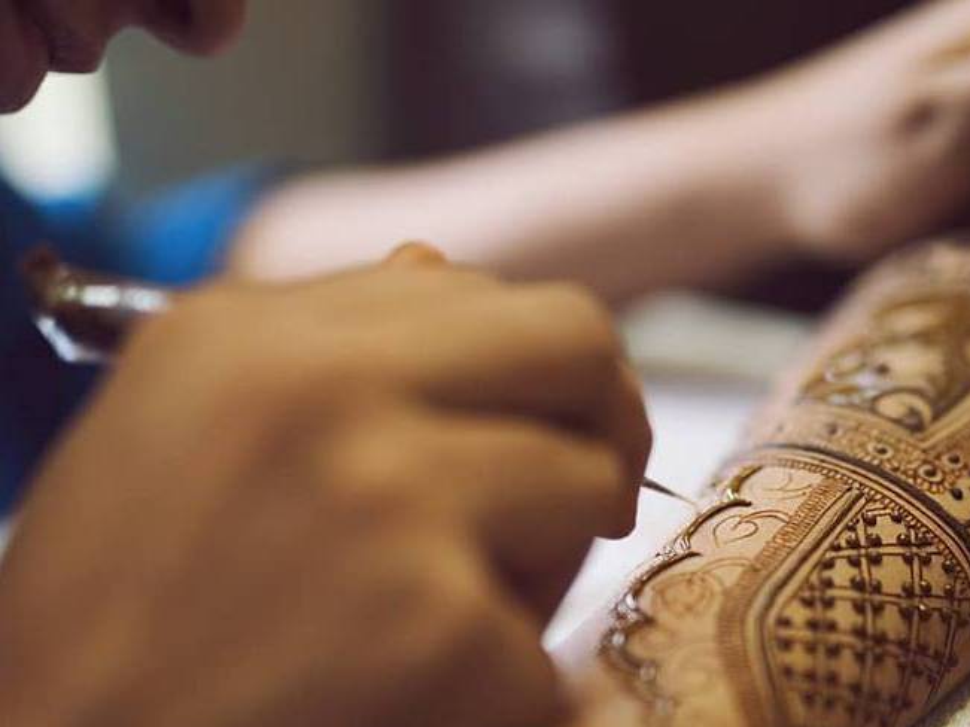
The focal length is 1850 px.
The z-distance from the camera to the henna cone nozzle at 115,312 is 28.5 centimeters.
